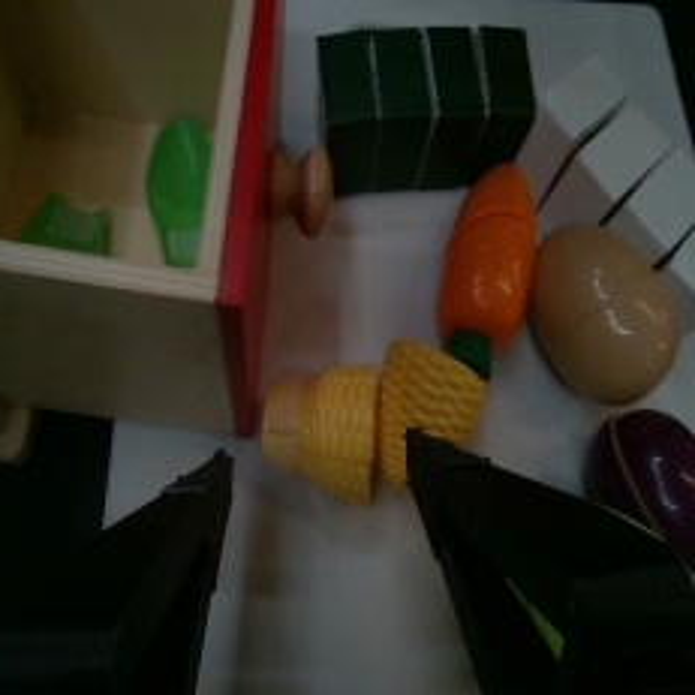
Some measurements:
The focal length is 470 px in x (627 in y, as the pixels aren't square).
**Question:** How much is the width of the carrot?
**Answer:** 0.030m

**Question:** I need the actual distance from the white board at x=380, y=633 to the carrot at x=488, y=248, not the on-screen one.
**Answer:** 0.112m

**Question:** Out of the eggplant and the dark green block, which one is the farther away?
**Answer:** the dark green block

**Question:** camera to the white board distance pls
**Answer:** 0.167m

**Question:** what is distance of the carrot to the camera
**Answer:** 0.172m

